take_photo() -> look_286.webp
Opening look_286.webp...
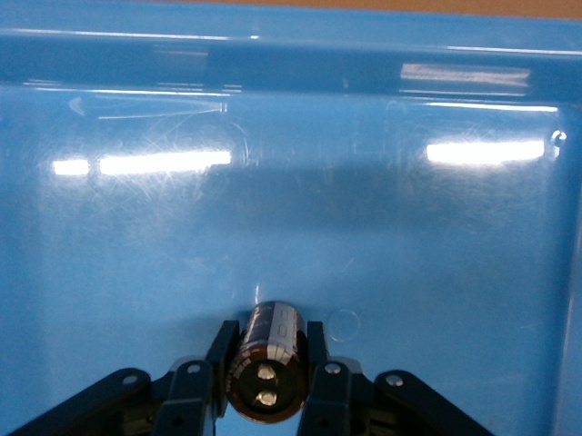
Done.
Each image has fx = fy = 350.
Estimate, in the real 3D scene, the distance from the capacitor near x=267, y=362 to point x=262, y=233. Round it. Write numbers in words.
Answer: Six centimetres.
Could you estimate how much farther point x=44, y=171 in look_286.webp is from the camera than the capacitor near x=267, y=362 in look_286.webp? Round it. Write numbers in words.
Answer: Three centimetres.
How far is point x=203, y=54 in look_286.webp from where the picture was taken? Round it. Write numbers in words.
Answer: Thirteen centimetres.
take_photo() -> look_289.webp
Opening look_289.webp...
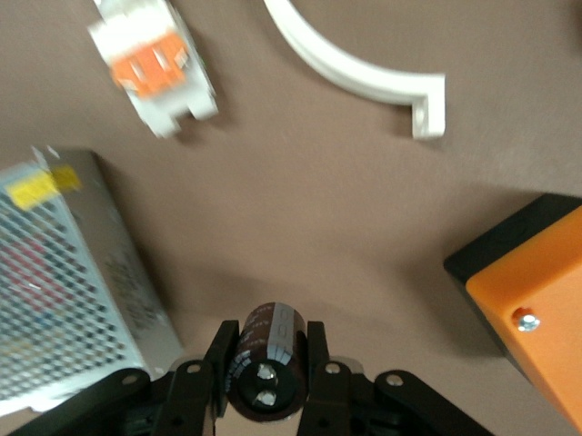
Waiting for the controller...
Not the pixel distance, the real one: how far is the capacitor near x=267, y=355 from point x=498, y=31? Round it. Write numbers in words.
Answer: Eighteen centimetres.
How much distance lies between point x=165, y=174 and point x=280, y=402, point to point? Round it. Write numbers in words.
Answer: Thirteen centimetres.
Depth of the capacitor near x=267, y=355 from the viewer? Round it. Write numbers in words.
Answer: Twelve centimetres.
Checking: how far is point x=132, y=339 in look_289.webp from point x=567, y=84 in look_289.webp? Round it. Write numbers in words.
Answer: Twenty-five centimetres.
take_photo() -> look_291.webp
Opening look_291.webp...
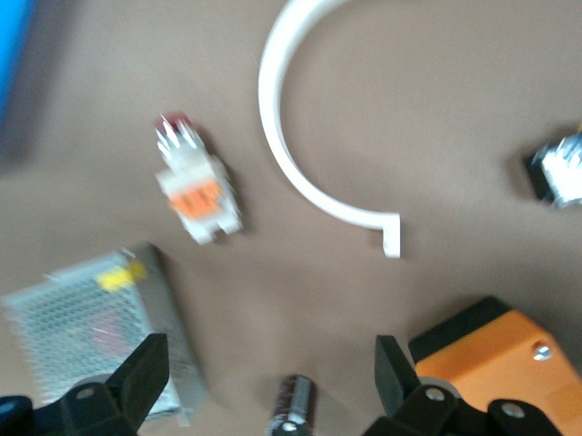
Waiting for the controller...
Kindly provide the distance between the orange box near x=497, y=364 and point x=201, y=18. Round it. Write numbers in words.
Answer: Twenty-nine centimetres.
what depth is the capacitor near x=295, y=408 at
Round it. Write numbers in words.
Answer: Twenty-three centimetres.
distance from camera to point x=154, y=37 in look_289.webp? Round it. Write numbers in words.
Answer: Fifteen centimetres.
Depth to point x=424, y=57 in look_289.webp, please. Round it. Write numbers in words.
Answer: Seventeen centimetres.
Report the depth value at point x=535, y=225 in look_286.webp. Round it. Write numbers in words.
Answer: Seventeen centimetres.
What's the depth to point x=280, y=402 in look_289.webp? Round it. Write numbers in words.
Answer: Thirteen centimetres.
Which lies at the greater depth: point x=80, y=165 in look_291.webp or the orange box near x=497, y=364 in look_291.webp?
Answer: Point x=80, y=165 in look_291.webp.
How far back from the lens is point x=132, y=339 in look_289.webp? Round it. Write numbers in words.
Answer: Seventeen centimetres.
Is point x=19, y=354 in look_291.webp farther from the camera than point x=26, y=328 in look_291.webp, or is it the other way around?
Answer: Point x=19, y=354 in look_291.webp.
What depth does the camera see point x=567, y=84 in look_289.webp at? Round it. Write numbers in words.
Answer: Seventeen centimetres.
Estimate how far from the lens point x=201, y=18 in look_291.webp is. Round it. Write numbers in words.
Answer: Twenty-four centimetres.
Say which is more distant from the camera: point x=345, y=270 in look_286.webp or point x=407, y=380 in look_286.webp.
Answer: Point x=345, y=270 in look_286.webp.
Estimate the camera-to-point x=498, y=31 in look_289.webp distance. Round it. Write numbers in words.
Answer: Seventeen centimetres.
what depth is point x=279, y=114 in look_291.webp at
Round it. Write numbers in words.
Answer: Twenty-four centimetres.
